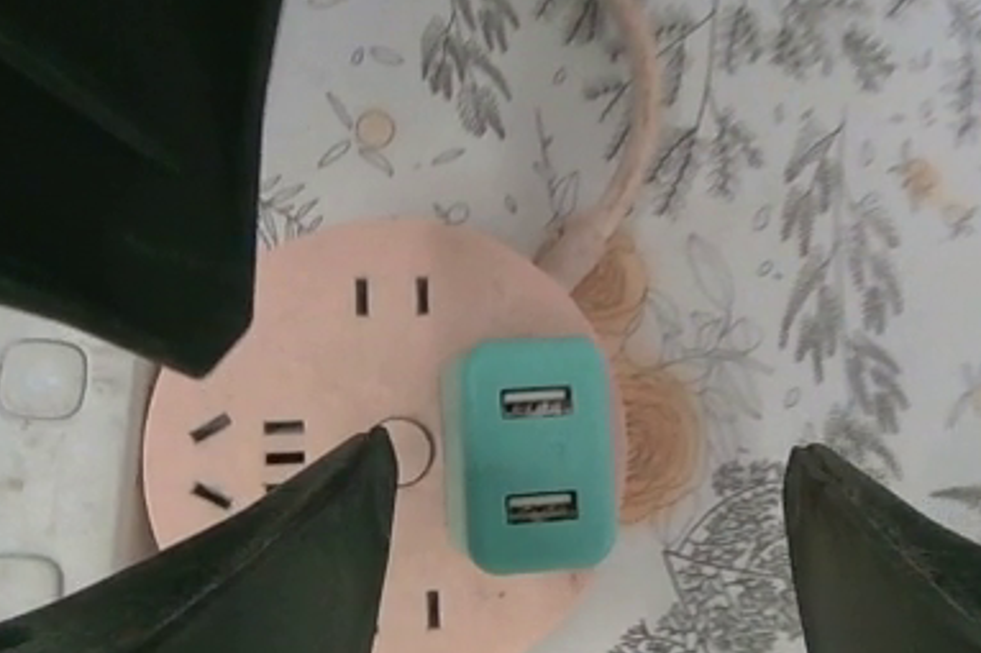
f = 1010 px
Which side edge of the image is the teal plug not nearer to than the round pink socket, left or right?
left
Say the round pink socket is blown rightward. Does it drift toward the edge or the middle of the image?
the middle
